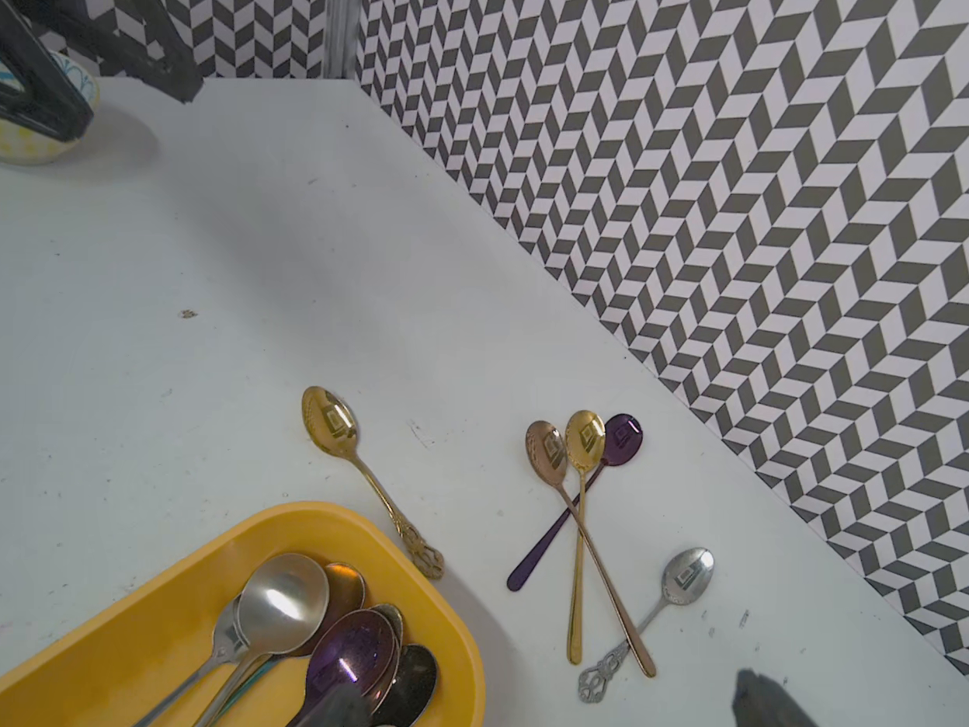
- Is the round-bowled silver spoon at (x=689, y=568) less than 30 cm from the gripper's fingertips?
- no
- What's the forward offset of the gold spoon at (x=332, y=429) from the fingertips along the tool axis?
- 297 mm forward.
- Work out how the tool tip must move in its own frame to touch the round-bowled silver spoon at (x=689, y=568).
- 151 mm right, 244 mm down and 289 mm forward.
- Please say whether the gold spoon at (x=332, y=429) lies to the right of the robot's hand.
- no
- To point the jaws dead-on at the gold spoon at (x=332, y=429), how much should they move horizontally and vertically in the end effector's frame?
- 147 mm left and 119 mm down.
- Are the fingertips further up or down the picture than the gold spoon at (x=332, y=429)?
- Down.
